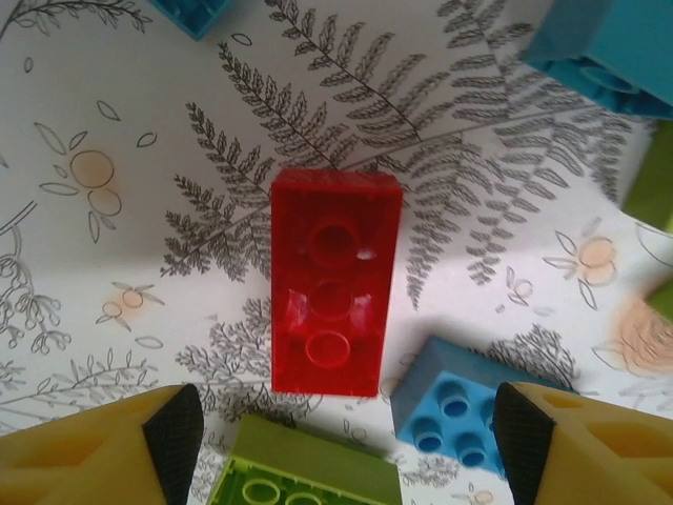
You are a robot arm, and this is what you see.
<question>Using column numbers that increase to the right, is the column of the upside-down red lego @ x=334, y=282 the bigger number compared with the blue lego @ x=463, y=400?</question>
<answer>no</answer>
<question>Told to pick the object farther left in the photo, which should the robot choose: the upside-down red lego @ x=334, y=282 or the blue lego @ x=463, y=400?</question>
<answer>the upside-down red lego</answer>
